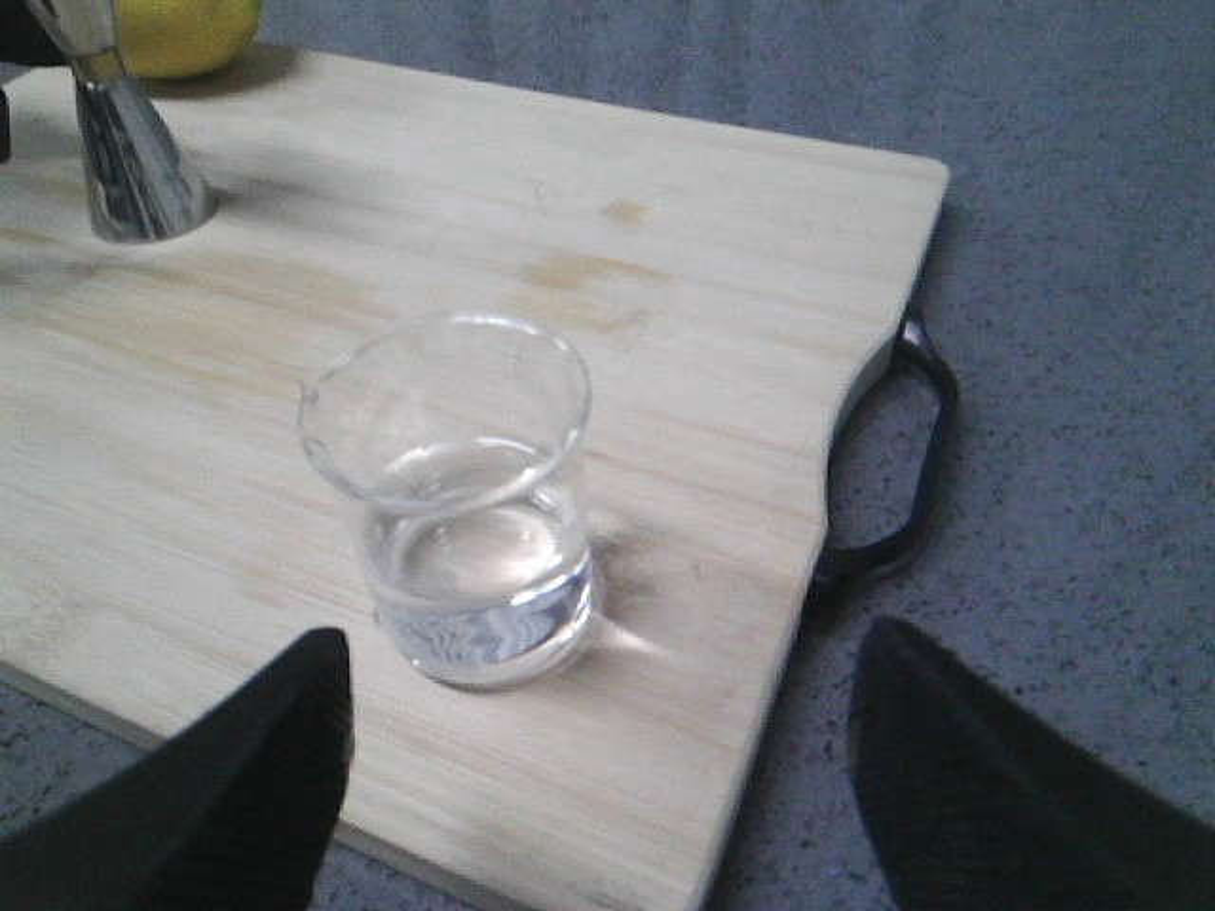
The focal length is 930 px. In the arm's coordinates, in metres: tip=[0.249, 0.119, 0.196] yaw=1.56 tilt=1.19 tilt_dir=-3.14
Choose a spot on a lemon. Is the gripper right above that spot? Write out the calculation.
Lemon: pixel (171, 38)
Spot straight below the gripper: (638, 883)
Error right in the image ≈ -0.163 m
Error up in the image ≈ 0.302 m
Image right, in the arm's axes = (cos(yaw), sin(yaw)) = (cos(1.56), sin(1.56)) = (0.011, 1.000)
Image up, in the arm's axes = (-sin(yaw), cos(yaw)) = (-1.000, 0.011)
Move = error right · image right + error up · image up = -0.163 · (0.011, 1.000) + 0.302 · (-1.000, 0.011) = (-0.304, -0.160) m
Target = tip + move = (0.249, 0.119) + (-0.304, -0.160) = (-0.055, -0.041) m
Distance to move = √((-0.304)² + (-0.160)²) = 0.344 m
Lined up (within 0.02 m)? 0.344 ≥ 0.02, so no
